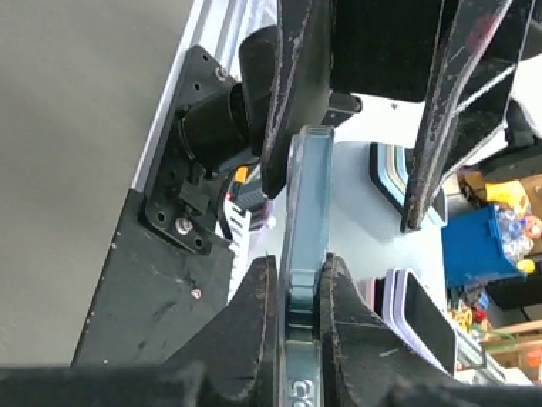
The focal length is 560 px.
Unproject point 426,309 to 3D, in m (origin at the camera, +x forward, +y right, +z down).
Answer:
(0.673, 0.190, 0.130)

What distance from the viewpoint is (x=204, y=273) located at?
0.443m

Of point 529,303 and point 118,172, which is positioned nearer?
point 118,172

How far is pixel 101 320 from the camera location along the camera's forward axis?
360mm

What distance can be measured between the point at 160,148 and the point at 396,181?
419 mm

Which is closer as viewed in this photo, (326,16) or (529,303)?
(326,16)

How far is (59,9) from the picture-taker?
0.408m

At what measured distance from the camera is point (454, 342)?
71.2cm

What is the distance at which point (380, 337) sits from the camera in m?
0.089

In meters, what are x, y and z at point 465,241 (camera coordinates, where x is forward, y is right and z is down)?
(2.856, 1.019, 0.197)

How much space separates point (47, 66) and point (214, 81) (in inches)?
6.79

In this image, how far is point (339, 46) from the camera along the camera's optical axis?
8.52 inches

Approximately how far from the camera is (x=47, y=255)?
344 millimetres

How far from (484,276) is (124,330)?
2.814 metres

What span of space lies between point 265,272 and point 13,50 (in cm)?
31.3

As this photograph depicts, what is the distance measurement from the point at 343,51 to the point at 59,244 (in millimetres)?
226

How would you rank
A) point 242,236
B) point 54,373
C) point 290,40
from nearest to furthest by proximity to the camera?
point 54,373 → point 290,40 → point 242,236

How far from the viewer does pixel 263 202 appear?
53.8cm

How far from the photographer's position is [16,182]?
34.1 centimetres

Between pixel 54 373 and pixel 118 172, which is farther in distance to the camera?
pixel 118 172

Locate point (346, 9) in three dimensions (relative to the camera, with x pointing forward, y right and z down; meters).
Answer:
(0.207, 0.028, -0.073)

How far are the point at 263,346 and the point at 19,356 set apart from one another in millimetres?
271

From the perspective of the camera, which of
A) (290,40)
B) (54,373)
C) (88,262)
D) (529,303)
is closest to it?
(54,373)
